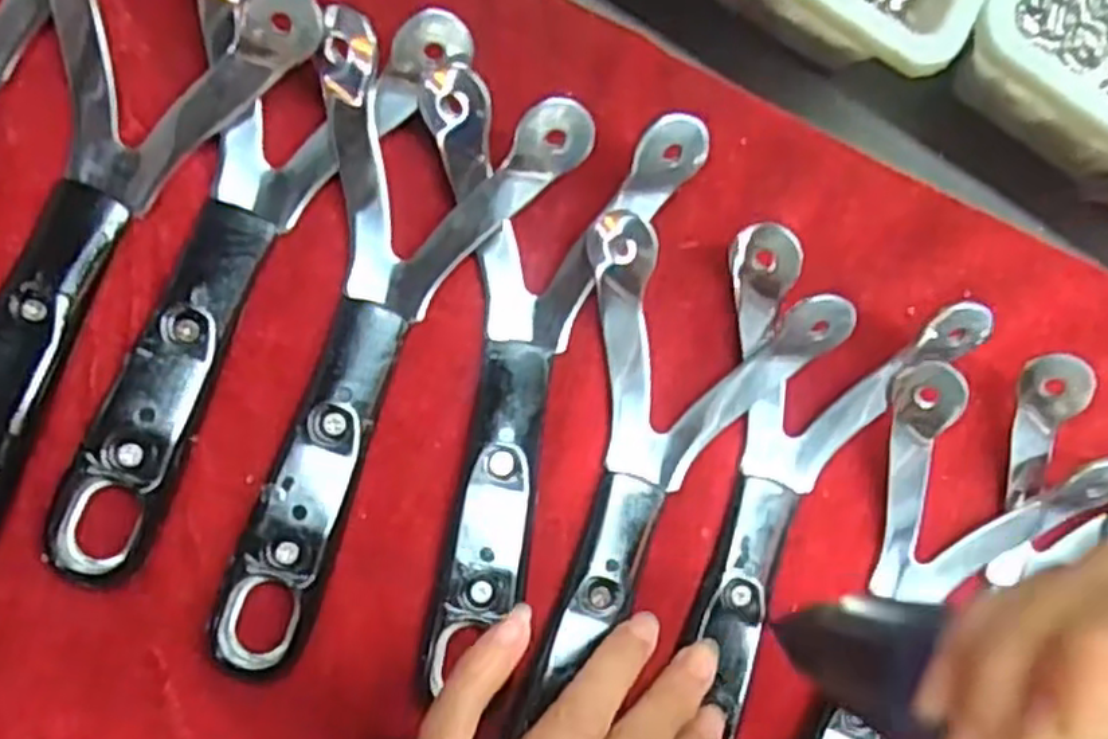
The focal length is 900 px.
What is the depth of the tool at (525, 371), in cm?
29.2
